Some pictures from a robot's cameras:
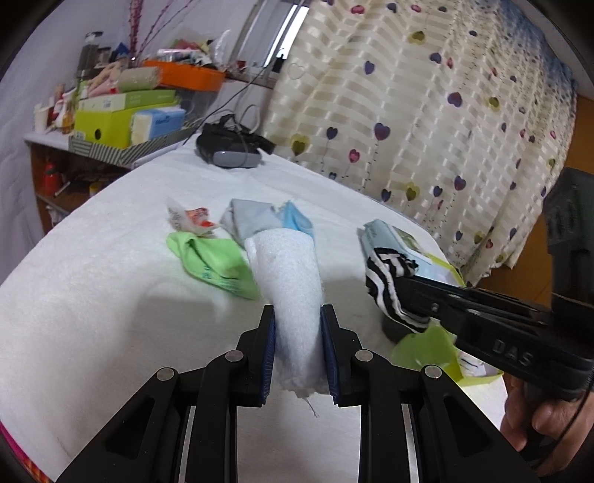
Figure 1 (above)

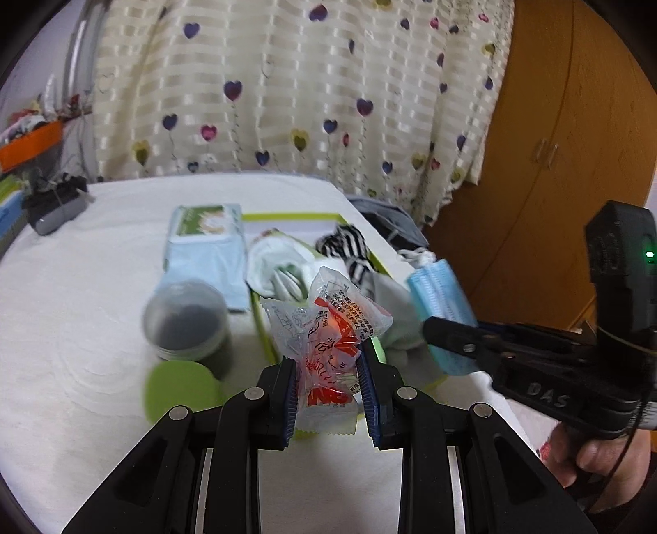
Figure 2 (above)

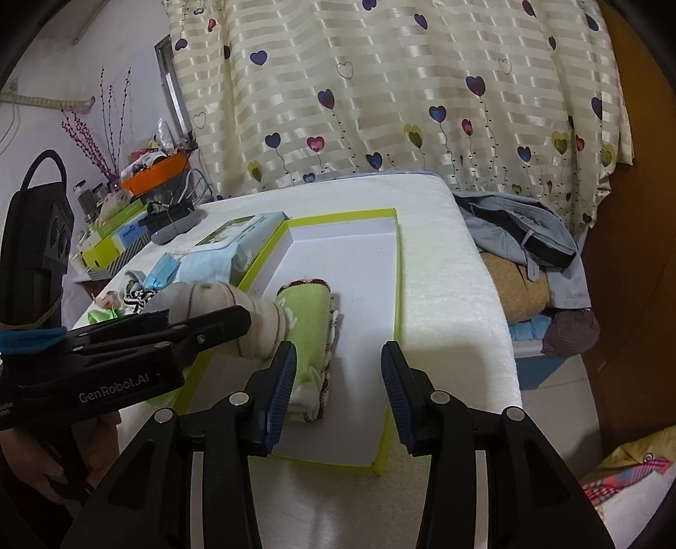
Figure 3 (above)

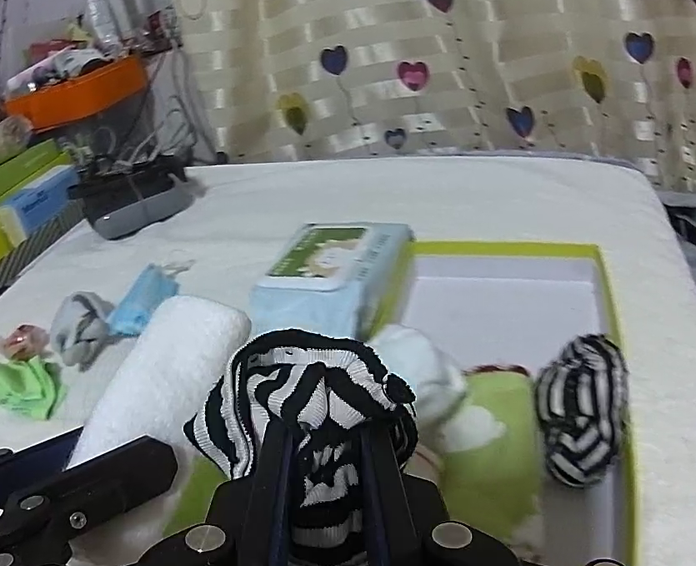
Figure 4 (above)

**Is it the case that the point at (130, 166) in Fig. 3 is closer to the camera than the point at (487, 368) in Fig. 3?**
no

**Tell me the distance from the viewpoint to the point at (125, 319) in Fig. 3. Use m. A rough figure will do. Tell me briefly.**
It's 0.14m away.

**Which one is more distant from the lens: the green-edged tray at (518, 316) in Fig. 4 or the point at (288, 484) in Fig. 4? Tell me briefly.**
I'd go with the green-edged tray at (518, 316) in Fig. 4.

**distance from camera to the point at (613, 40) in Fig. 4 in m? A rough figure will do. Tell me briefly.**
Close to 0.61m.

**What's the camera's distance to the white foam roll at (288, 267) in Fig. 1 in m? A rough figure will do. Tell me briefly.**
It's about 0.13m away.

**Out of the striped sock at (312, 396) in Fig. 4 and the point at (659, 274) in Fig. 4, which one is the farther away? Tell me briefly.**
Farther: the point at (659, 274) in Fig. 4

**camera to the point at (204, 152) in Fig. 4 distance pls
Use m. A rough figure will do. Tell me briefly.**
0.88m from the camera.

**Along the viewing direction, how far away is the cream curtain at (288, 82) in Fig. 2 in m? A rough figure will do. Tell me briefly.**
The camera is 0.54m from the cream curtain at (288, 82) in Fig. 2.

